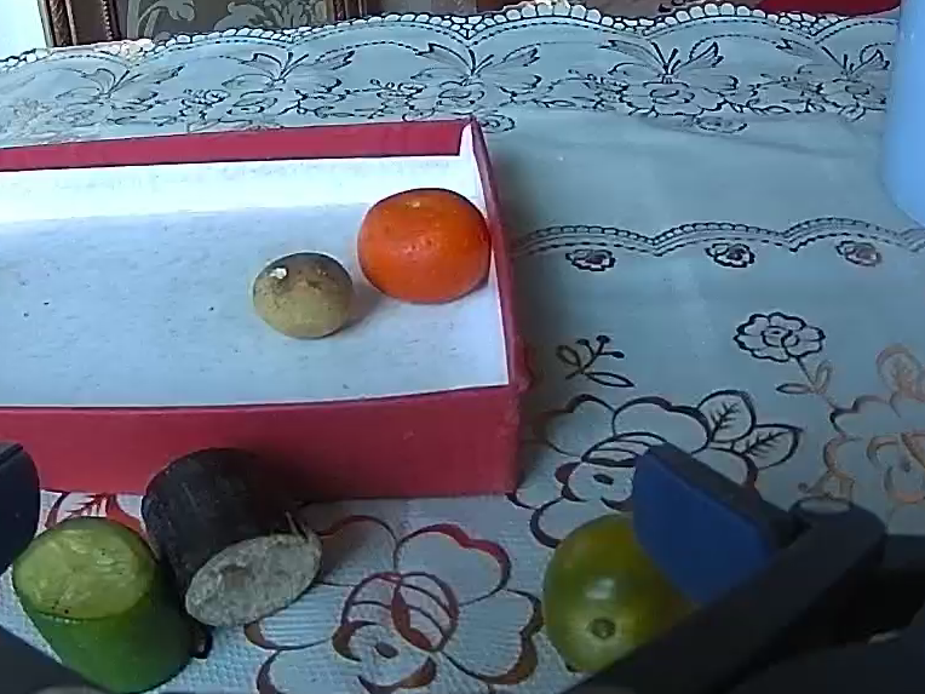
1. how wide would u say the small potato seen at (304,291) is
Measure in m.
The small potato seen at (304,291): about 0.031 m.
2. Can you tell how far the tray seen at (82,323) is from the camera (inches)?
Approximately 12.3 in.
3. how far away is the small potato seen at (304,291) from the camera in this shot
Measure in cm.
That's 27.7 cm.
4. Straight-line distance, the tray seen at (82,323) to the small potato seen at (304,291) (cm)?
Somewhere around 8.9 cm.
